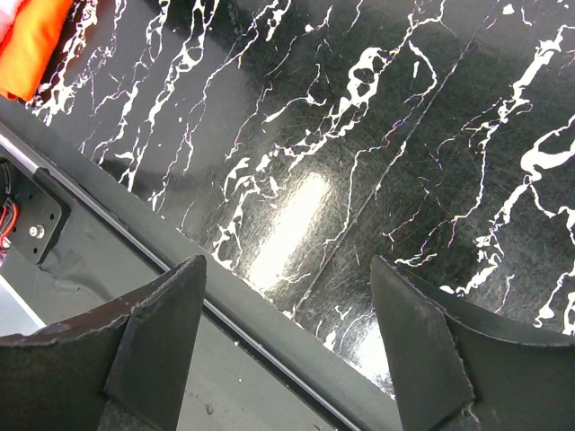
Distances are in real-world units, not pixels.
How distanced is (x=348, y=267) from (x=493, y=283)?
0.092 metres

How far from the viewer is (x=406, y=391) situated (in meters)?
0.108

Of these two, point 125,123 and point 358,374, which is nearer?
point 358,374

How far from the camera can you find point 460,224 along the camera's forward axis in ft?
0.747

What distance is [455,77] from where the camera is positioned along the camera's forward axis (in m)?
0.234

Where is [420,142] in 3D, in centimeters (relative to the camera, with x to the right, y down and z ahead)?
(8.8, -5.3, 24.0)

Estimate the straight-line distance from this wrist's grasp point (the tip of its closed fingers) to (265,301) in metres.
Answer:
0.132

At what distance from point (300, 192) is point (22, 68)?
1.087 ft

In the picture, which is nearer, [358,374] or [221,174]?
[358,374]

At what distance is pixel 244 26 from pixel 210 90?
2.37 inches

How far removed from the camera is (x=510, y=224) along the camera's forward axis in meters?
0.218

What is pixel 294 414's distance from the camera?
10.05 inches

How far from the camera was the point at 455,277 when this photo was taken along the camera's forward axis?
0.227 m

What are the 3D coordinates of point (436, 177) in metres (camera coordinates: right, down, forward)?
(0.097, -0.028, 0.235)

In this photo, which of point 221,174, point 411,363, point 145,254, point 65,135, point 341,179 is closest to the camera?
point 411,363

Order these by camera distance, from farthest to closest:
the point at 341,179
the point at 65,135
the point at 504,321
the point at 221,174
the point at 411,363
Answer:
1. the point at 65,135
2. the point at 221,174
3. the point at 341,179
4. the point at 411,363
5. the point at 504,321

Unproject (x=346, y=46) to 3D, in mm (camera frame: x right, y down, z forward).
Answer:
(41, -130, 262)

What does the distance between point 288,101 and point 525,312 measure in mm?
218

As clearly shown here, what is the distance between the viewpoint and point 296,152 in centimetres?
27.1

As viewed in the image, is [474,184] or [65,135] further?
[65,135]

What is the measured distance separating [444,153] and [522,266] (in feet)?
0.281

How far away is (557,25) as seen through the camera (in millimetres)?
216

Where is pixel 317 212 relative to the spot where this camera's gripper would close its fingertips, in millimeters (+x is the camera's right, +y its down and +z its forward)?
(21, -25, 112)

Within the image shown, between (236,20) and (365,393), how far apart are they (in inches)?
12.27

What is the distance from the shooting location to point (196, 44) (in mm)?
310

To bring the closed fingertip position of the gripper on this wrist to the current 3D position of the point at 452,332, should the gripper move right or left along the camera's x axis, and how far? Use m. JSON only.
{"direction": "right", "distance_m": 0.037}

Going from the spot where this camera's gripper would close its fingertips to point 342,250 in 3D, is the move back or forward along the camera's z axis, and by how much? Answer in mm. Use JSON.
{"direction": "forward", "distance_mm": 104}
